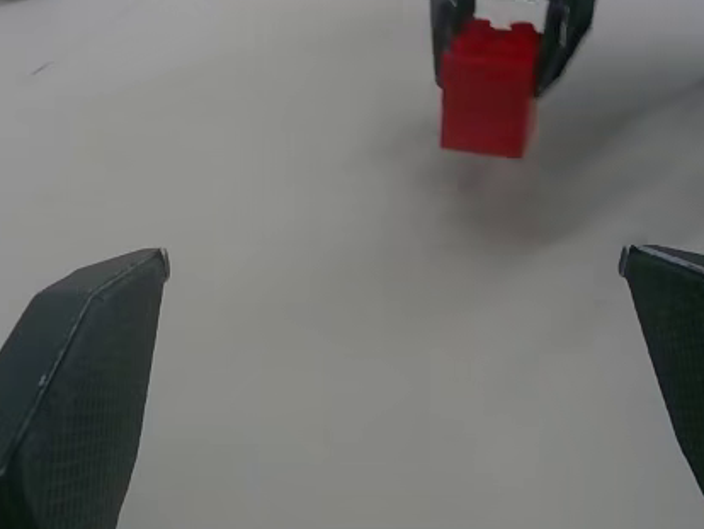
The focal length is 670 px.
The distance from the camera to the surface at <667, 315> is ninety-one millimetres.
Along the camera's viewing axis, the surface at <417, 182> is two hundred eighty-six millimetres out.
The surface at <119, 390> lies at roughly seventy-seven millimetres from the camera.
